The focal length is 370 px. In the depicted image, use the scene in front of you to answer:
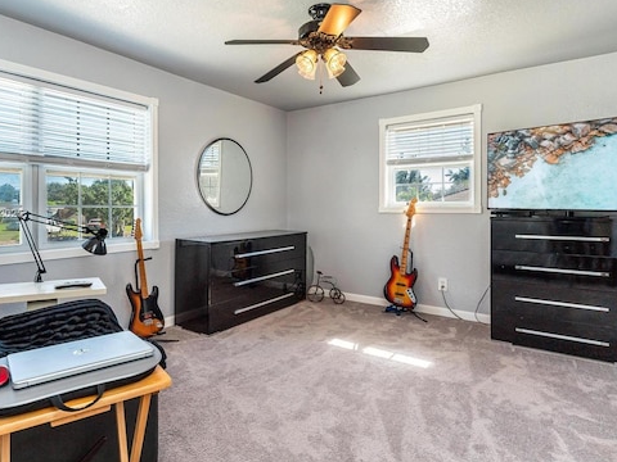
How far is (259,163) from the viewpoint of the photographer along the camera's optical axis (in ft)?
15.0

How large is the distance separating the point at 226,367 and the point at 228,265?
1014 millimetres

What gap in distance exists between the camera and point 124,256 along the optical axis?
3.08m

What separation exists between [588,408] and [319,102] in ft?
12.1

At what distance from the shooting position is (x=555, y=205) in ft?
10.5

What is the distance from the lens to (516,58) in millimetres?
3330

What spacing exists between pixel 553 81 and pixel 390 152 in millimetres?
1557

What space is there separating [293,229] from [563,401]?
3.32 metres

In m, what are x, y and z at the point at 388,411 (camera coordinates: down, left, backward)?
(1.00, -0.43, -2.19)

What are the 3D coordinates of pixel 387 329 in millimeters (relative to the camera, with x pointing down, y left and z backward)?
(908, -712, -3613)

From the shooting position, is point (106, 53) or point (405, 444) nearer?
point (405, 444)

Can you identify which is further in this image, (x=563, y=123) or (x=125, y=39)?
(x=563, y=123)

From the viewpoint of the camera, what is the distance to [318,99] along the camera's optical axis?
4.41 m

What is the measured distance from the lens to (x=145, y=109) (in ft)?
10.5

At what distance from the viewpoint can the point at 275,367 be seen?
8.82 feet

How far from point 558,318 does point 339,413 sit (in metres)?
2.01

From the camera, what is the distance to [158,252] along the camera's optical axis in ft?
11.0

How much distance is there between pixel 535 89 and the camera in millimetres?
3580

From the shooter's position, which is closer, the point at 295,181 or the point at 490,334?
the point at 490,334

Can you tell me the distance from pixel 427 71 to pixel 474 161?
1.02 metres

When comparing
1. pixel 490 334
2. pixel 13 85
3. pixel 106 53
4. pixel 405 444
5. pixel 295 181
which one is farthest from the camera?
pixel 295 181

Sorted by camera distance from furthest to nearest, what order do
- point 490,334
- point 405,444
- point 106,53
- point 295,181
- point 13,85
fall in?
point 295,181 > point 490,334 > point 106,53 > point 13,85 > point 405,444

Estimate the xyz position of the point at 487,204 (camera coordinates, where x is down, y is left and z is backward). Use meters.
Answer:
(-0.25, -1.59, -3.54)
